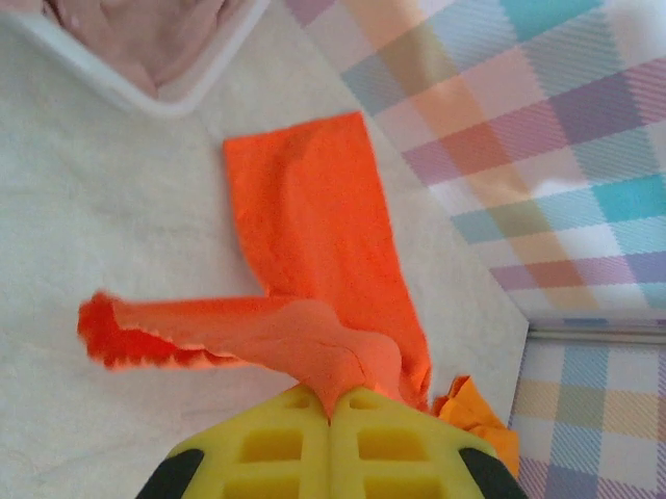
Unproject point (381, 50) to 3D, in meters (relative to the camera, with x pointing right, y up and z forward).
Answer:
(0.079, 0.292, 0.591)

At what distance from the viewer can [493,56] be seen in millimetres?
534

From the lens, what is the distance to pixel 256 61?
54.8cm

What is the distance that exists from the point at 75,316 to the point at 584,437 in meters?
0.929

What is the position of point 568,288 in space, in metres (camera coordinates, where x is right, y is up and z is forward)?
(0.504, -0.079, 0.845)

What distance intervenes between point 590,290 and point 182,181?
801 mm

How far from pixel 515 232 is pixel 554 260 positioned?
0.335 ft

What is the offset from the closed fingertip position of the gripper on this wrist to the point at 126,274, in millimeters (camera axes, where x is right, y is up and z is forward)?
(-205, 11, 321)

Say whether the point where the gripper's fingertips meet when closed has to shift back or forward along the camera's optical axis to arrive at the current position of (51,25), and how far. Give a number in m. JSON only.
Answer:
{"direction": "forward", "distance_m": 0.207}

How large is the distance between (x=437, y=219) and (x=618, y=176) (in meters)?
0.295

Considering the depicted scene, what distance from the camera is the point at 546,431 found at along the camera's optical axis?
34.17 inches

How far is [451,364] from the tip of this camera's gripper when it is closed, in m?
0.734

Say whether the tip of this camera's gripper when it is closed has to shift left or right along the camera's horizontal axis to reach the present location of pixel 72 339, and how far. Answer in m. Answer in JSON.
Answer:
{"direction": "left", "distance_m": 0.237}

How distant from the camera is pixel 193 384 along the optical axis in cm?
44.4

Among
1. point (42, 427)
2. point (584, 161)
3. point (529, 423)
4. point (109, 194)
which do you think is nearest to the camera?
point (42, 427)

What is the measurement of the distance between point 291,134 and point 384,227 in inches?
7.90

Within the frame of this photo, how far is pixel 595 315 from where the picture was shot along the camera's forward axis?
2.889 ft

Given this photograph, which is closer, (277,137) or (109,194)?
(109,194)

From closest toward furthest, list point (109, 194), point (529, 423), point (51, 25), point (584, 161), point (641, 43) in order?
1. point (51, 25)
2. point (109, 194)
3. point (641, 43)
4. point (584, 161)
5. point (529, 423)

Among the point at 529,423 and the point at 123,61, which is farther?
the point at 529,423

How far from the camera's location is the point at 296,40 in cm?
60.0

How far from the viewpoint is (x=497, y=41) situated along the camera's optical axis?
516mm

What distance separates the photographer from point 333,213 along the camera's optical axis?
23.01 inches

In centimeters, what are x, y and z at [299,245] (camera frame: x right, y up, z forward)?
(-3.5, 0.6, 51.0)

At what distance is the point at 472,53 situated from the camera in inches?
21.34

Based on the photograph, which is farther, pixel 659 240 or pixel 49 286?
pixel 659 240

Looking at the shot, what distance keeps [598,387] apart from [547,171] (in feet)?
1.714
